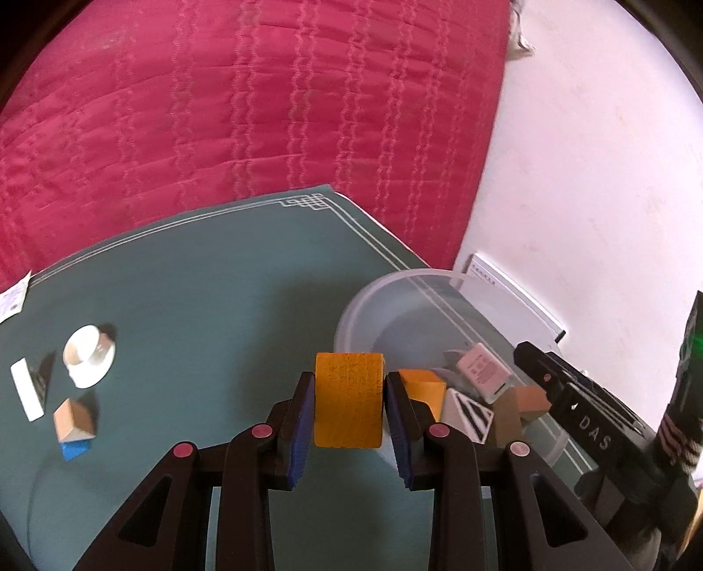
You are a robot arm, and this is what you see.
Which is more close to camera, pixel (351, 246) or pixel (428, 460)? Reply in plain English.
Looking at pixel (351, 246) and pixel (428, 460), what sits nearer the lens is pixel (428, 460).

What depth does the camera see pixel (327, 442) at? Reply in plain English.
From the viewpoint of this photo, pixel (327, 442) is 11.0 cm away.

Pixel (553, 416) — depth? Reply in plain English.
The z-distance from the camera to pixel (553, 416) is 9.8 cm.

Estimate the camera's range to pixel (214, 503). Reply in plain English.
Pixel (214, 503) is at a depth of 12.6 cm.

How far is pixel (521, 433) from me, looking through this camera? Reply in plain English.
Pixel (521, 433) appears at a camera distance of 17.0 cm.

